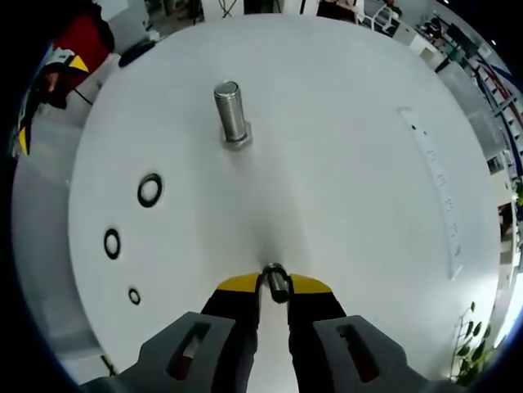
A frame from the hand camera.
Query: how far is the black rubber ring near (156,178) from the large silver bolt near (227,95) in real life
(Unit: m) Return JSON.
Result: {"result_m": 0.111}
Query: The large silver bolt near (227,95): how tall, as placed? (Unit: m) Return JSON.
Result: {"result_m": 0.065}
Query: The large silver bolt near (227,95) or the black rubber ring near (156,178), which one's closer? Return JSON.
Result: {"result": "large silver bolt"}
